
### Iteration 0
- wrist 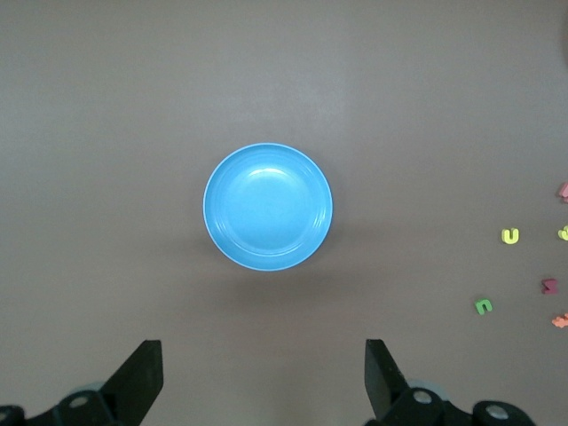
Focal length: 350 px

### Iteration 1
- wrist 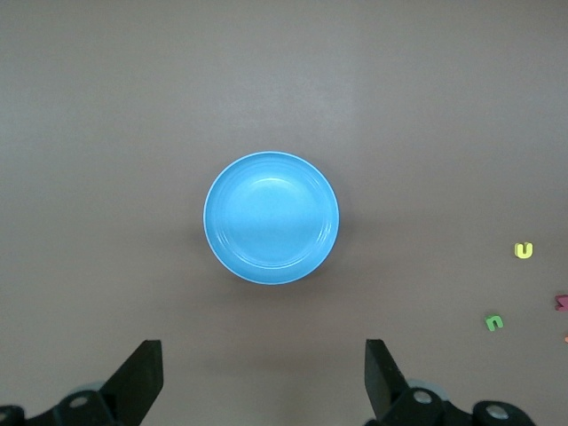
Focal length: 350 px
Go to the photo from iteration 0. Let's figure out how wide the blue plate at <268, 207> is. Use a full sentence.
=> Side to side, the width of the blue plate at <268, 207> is about 0.198m.
